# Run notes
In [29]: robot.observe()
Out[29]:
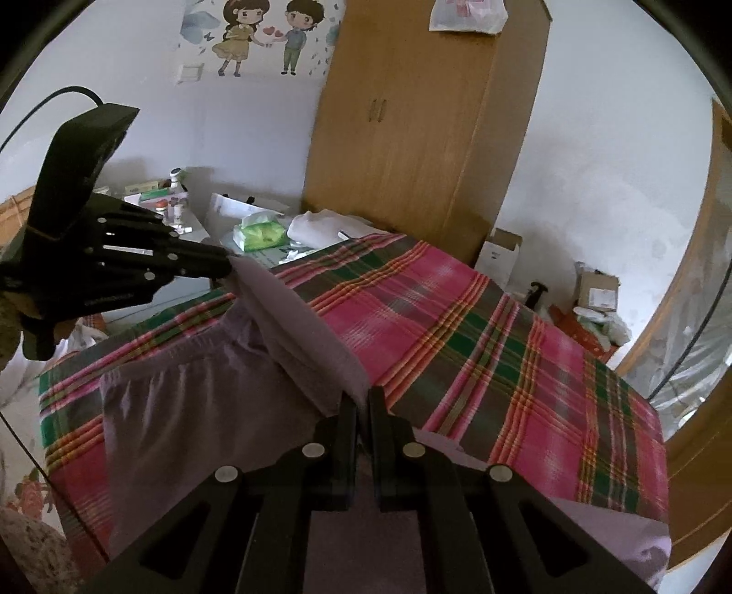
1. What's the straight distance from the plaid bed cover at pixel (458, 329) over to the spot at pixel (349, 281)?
~6.9 inches
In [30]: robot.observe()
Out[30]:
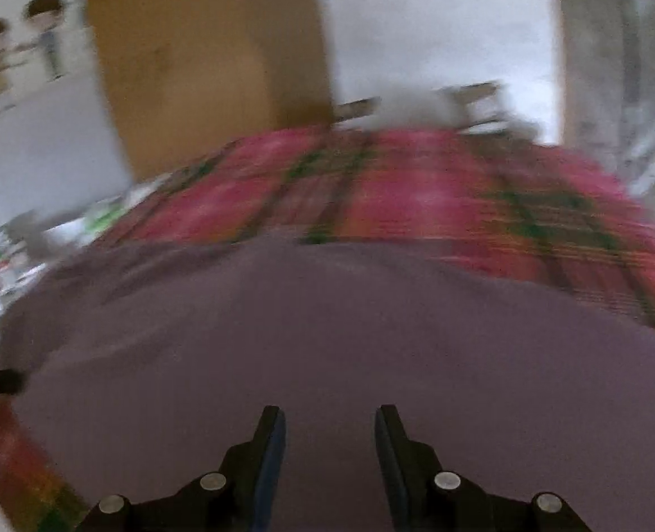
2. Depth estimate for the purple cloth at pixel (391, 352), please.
~6.4 inches
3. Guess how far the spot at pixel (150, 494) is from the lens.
~4.4 inches
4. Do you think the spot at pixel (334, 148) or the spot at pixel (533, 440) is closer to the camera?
The spot at pixel (533, 440)
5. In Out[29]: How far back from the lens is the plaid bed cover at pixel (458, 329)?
~15.1 inches
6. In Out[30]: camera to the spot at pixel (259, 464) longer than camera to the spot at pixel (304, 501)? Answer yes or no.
No
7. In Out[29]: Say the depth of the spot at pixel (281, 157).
~45.0 inches
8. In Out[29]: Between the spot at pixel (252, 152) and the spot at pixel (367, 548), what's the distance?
~54.1 inches
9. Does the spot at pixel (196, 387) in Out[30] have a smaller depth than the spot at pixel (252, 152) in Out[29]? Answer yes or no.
Yes
